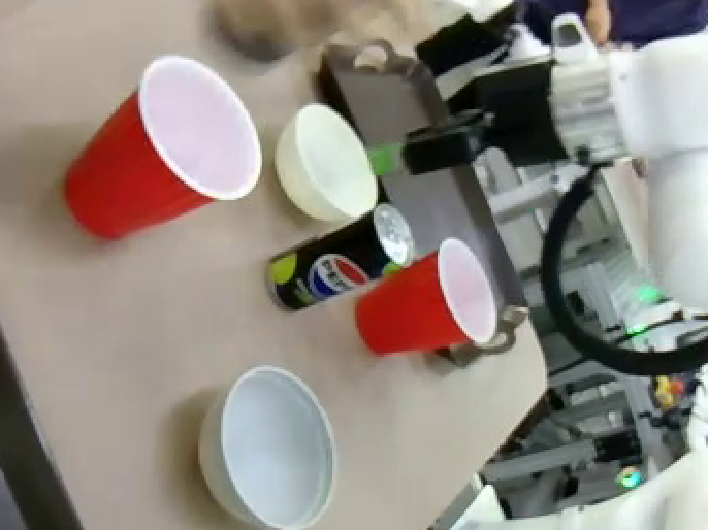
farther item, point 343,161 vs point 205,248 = point 343,161
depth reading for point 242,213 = 637mm
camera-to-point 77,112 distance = 524mm
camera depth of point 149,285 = 520mm
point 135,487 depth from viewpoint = 446mm
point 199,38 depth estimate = 680mm
